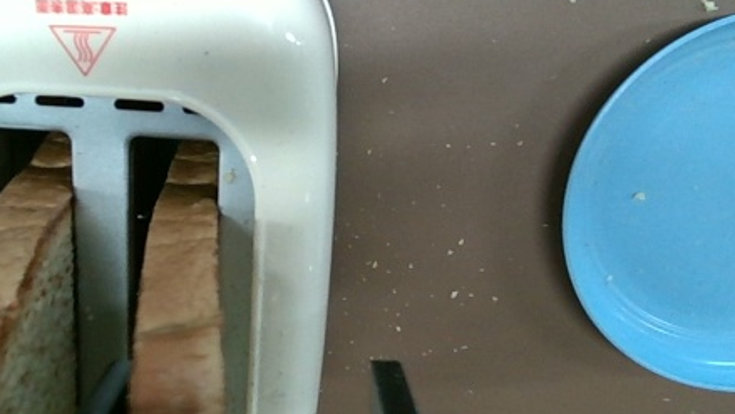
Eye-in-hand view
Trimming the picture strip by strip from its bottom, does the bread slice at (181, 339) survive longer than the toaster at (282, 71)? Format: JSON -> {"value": "no"}
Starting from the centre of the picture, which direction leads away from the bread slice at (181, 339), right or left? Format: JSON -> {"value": "right"}
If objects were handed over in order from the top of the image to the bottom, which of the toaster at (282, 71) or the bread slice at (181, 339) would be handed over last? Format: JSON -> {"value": "the bread slice"}
